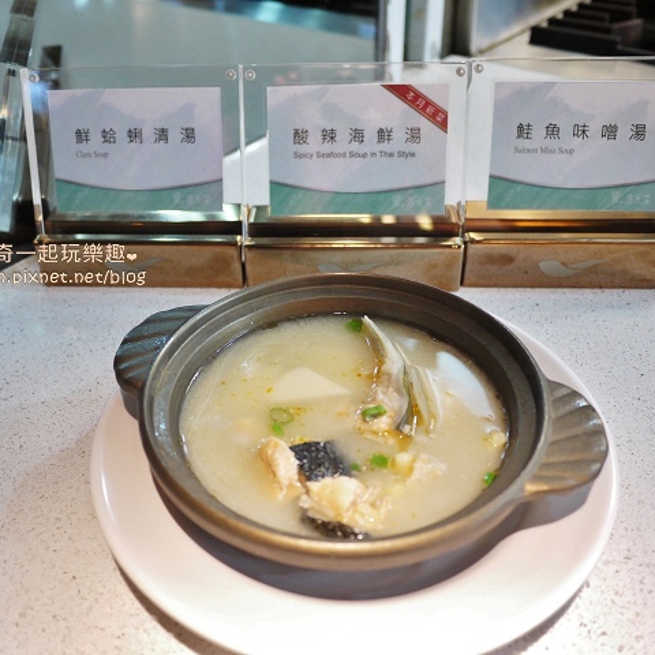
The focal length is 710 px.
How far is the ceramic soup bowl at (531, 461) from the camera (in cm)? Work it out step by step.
Edge pixels: (137, 422), (602, 422)
True size ≈ 19.2 cm
Size in pixels = 602 - 137 = 465 px
Distance from the camera = focal length × true size / size in pixels = 710 × 19.2 / 465 = 29.3 cm
